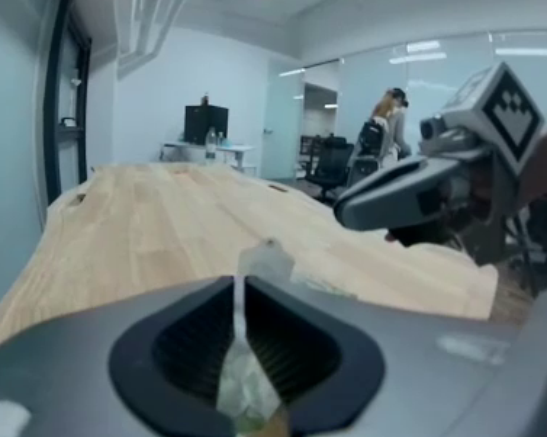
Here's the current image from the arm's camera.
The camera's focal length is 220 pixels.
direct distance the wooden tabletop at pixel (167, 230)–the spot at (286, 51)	4.30 meters.
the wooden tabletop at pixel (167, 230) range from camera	0.40 meters.
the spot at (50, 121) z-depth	0.72 meters.
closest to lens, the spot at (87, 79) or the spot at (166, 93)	The spot at (87, 79).
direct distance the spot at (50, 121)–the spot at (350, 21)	4.48 meters.
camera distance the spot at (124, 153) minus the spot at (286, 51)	-0.79 meters.
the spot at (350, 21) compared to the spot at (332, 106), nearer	The spot at (350, 21).
